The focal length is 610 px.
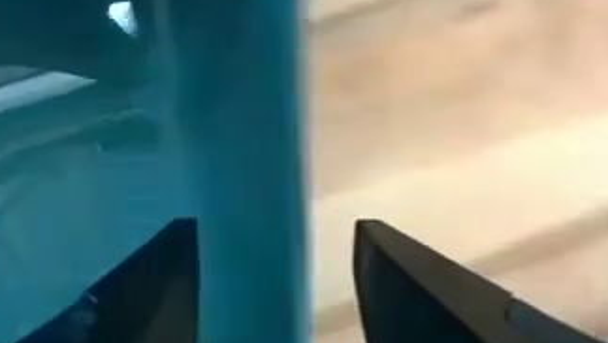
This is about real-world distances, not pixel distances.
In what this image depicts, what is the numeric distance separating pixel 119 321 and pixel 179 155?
81 millimetres

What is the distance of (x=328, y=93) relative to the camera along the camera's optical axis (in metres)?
0.158

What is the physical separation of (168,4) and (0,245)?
2.78 inches

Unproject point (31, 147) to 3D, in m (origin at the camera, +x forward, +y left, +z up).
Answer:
(0.129, 0.061, 0.005)

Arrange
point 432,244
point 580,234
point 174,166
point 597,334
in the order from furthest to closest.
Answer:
point 597,334
point 580,234
point 432,244
point 174,166

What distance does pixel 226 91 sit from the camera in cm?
13.9

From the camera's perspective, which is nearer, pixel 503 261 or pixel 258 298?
pixel 258 298

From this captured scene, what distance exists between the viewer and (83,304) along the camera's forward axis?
0.070 meters

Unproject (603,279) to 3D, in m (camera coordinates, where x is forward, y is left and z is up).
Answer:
(0.246, -0.110, -0.040)

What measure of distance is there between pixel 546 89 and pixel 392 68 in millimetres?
51

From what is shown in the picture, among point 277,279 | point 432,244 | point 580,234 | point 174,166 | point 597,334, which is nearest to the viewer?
point 174,166

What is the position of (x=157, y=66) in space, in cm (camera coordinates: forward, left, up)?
(13.1, 3.3, 2.3)

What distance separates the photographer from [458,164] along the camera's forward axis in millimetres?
187

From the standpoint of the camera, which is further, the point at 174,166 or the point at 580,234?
the point at 580,234

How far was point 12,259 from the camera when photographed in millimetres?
142

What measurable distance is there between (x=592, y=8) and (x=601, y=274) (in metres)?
0.113

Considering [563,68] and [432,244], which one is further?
[432,244]

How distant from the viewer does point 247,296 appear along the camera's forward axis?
176 millimetres

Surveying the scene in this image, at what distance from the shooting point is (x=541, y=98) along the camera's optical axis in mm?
184

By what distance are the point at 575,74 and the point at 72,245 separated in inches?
5.76

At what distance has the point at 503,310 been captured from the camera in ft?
0.249

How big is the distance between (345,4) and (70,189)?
7.9 cm

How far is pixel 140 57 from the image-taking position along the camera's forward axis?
12.9 cm
